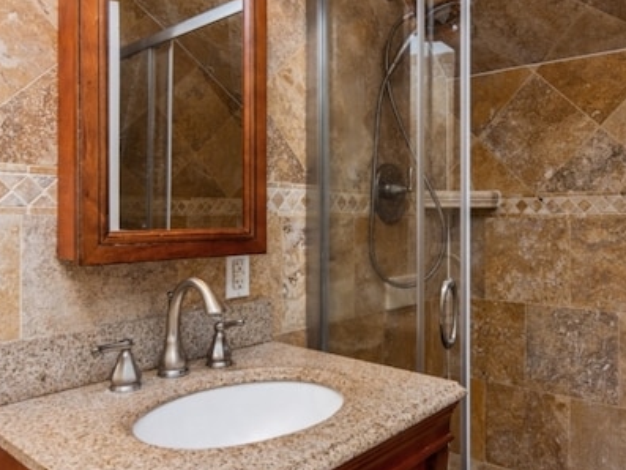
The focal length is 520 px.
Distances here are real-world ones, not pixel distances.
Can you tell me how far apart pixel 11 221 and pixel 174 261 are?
1.18 ft

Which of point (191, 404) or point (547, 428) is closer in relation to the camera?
point (191, 404)

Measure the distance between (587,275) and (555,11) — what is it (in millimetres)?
991

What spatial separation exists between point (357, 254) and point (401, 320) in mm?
243

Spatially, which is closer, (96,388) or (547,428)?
(96,388)

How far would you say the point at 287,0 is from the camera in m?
1.59

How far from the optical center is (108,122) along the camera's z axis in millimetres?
1084

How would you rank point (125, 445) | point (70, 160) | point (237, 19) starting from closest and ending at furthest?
1. point (125, 445)
2. point (70, 160)
3. point (237, 19)

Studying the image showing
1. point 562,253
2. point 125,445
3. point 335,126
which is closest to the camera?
point 125,445

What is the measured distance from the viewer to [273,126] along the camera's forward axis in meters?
1.55

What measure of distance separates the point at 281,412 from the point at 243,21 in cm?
96

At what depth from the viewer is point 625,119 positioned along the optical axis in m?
1.85

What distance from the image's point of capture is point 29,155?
3.50ft

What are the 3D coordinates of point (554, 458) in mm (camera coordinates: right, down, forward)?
(960, 885, 2026)

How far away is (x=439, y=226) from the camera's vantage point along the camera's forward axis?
4.74 ft

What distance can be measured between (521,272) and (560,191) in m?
0.37

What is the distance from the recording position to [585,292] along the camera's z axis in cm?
196

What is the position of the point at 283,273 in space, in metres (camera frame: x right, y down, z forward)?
(-0.09, 0.12, 1.59)

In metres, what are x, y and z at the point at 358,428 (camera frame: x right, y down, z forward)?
(0.08, 0.32, 0.87)

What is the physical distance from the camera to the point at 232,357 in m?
1.34

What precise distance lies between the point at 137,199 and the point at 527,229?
5.20 ft

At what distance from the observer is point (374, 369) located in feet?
3.94

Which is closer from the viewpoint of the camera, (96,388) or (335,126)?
(96,388)
